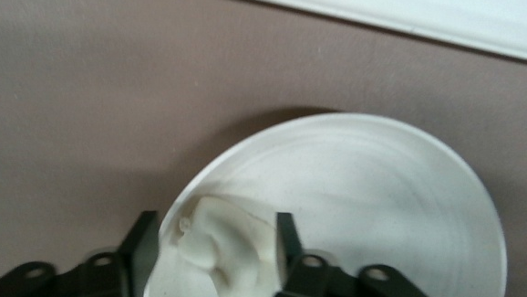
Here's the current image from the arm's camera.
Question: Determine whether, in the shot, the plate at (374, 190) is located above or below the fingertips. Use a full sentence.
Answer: In the shot, the plate at (374, 190) is above the fingertips.

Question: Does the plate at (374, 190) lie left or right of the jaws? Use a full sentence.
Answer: To bring the tool in line with the plate at (374, 190), nudge it right.

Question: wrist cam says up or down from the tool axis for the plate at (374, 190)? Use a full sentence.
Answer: To be aimed dead at the plate at (374, 190), I should move in my camera view up.

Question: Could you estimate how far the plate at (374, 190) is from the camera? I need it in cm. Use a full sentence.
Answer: Along the camera's viewing axis, the plate at (374, 190) is 18.6 cm out.

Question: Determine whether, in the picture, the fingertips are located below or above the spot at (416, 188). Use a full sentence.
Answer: The fingertips appear below the spot at (416, 188) in the picture.

